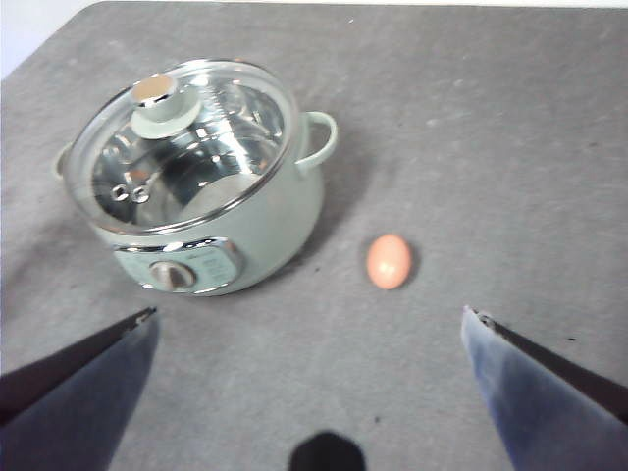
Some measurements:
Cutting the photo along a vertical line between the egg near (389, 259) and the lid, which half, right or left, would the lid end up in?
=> left
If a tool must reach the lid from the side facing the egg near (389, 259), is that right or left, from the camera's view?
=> right
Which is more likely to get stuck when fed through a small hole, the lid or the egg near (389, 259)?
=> the lid
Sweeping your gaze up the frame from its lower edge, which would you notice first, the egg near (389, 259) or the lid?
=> the egg
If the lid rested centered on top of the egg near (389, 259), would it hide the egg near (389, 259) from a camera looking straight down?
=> yes
